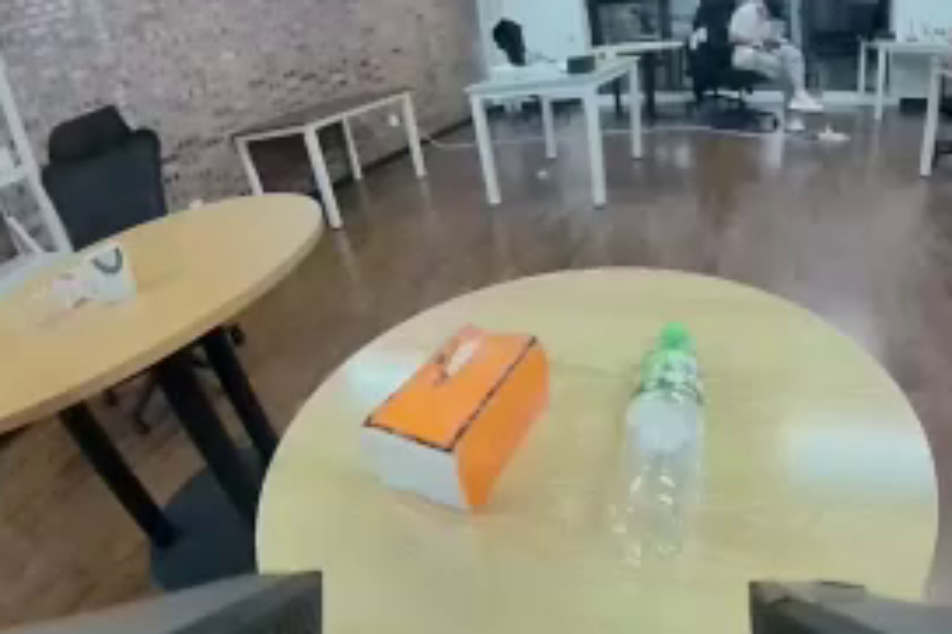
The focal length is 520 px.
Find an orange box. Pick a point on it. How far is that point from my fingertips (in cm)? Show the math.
Where the fingertips would meet: at (499, 572), depth: about 10.7 cm
Orange box: at (446, 432), depth: about 35.9 cm
Forward = object depth - fingertip depth = 35.9 - 10.7 = 25.2 cm
Right of the fingertips: about -5.3 cm
Down from the fingertips: about 2.2 cm
Distance = sqrt(forward^2 + right^2 + down^2) = sqrt(25.2^2 + (-5.3)^2 + 2.2^2) = 25.8 cm
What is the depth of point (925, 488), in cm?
32.5
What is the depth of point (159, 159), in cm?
182.7
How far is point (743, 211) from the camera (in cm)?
270.1
